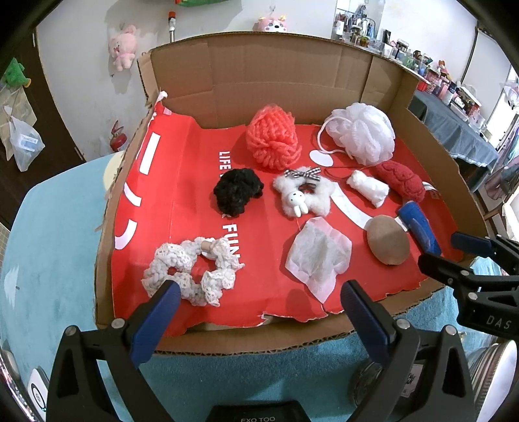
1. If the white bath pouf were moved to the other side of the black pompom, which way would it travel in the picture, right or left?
Left
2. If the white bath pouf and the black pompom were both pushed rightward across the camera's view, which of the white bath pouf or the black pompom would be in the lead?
The white bath pouf
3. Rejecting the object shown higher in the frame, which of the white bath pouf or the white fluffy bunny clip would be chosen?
The white fluffy bunny clip
